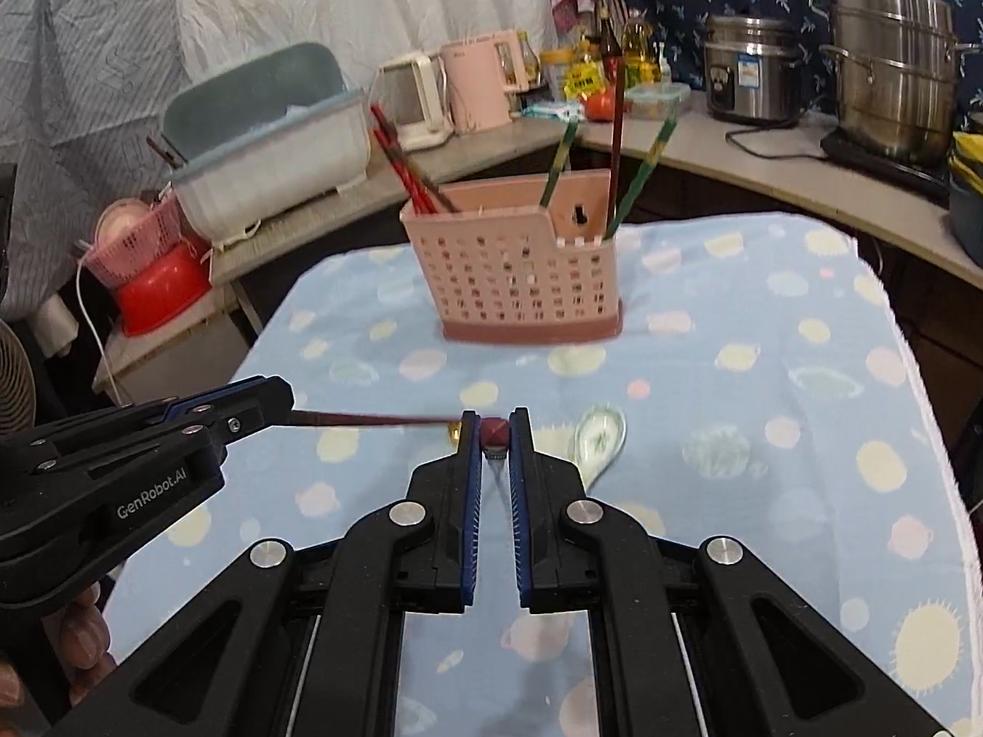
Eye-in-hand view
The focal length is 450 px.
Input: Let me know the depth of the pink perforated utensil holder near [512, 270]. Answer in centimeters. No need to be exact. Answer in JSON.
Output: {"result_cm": 40}
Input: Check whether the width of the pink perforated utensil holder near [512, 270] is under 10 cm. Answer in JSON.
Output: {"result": false}
